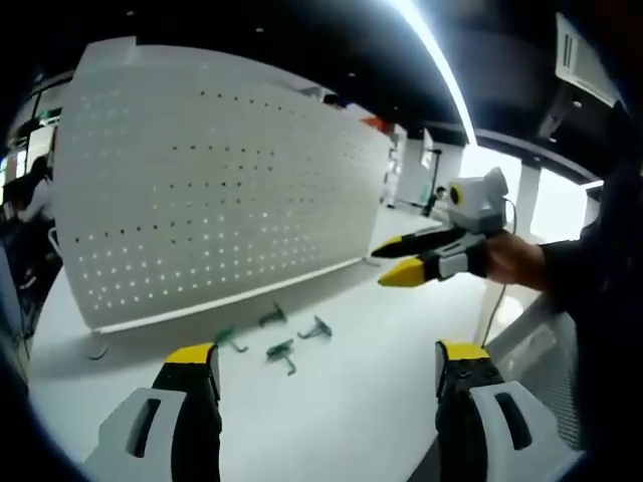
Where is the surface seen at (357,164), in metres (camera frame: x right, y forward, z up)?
(0.073, 0.469, 0.188)

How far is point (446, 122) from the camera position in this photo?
366.2cm

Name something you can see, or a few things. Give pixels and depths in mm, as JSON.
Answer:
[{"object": "white table", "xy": [342, 403], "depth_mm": 200}, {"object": "white perforated mounting plate", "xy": [212, 191], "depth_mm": 265}]

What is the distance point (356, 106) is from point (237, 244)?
4230 millimetres

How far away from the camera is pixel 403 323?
1.184 feet

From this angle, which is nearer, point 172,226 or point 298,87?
point 172,226

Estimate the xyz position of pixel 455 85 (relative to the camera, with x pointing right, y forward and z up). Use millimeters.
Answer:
(1754, 1866, 2148)

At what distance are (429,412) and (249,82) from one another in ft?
1.67

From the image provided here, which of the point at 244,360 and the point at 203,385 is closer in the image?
the point at 203,385

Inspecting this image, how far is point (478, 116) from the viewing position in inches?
112.09

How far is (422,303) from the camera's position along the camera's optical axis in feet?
1.42

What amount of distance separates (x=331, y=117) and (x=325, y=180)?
12.9cm

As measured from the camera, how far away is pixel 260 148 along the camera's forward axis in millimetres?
293

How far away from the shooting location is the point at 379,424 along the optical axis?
0.564 feet

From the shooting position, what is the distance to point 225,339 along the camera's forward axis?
10.35 inches

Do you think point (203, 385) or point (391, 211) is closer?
point (203, 385)

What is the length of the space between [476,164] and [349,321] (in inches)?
221.96

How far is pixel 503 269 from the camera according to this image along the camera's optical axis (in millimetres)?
197
